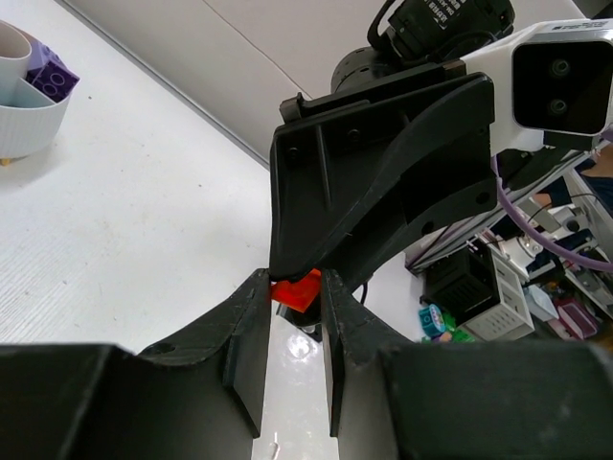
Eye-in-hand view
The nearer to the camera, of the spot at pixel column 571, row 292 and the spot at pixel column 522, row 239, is the spot at pixel column 522, row 239.
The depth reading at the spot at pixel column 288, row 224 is 15 cm.
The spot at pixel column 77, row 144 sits 50 cm from the camera.
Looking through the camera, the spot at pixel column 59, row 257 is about 40 cm away.
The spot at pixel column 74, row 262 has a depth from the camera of 41 cm.
